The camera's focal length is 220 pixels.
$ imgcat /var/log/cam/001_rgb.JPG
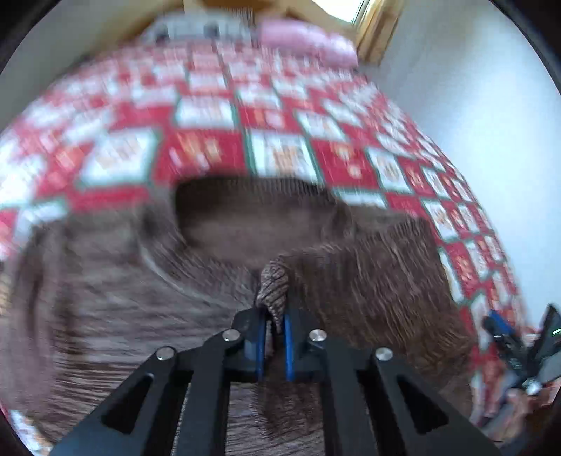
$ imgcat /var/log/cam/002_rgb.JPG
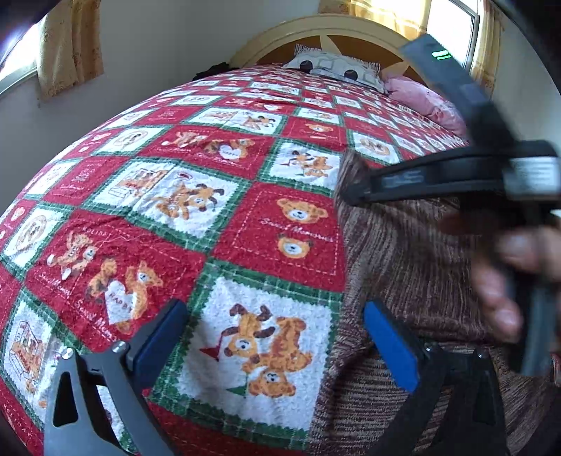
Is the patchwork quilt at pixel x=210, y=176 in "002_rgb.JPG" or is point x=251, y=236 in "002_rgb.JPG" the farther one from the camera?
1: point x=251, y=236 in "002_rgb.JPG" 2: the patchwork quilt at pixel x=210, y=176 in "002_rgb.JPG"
2
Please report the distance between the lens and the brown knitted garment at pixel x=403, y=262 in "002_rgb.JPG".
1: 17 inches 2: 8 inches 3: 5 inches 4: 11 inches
3
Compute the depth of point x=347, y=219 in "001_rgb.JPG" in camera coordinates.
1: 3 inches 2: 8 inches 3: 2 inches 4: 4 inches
2
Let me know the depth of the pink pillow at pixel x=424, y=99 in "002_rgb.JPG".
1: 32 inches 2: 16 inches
1
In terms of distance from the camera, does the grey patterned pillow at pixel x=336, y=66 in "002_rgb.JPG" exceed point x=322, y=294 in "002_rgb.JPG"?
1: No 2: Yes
2
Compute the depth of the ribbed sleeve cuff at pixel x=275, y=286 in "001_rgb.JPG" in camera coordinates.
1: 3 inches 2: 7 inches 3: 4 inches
3
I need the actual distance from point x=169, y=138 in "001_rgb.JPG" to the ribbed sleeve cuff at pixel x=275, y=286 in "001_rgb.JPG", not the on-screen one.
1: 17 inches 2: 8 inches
2
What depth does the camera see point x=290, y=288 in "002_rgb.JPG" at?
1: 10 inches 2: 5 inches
2
